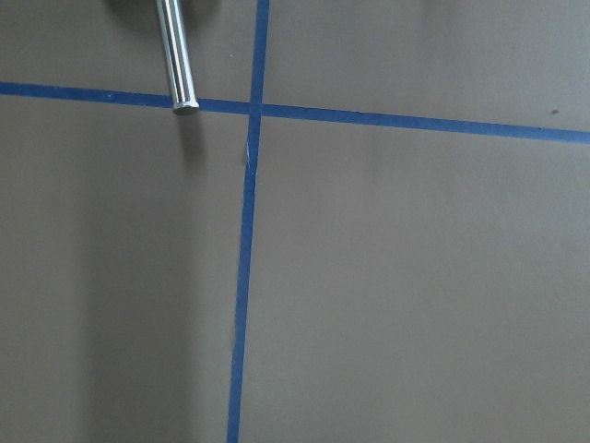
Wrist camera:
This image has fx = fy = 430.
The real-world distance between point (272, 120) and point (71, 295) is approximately 8.8 in.
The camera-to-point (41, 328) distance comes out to 14.0 in.
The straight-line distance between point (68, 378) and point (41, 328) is 1.9 in.
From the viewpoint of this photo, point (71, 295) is 14.0 in away.
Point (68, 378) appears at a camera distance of 14.2 in.
